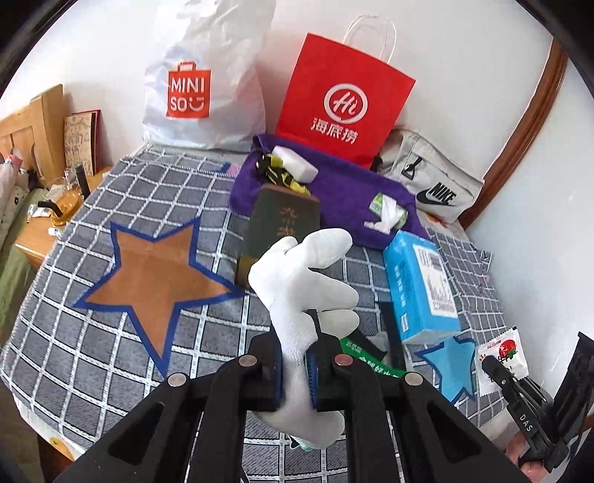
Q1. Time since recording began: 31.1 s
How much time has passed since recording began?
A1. 31.1 seconds have passed since recording began.

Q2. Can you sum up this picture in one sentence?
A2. A black gripper holds a white glove above a table with a grey checked cloth, where shopping bags, a purple cloth, star shapes and assorted packages are laid out.

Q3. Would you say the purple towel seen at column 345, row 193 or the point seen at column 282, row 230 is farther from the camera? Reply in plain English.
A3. The purple towel is farther.

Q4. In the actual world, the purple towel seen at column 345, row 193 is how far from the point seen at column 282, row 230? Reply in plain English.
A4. About 24.8 centimeters, straight-line.

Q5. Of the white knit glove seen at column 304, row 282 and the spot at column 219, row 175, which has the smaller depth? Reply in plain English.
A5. The white knit glove seen at column 304, row 282 is closer.

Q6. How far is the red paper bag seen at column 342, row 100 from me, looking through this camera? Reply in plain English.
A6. Looks like 35.6 centimeters.

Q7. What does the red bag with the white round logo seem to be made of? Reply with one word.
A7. Paper

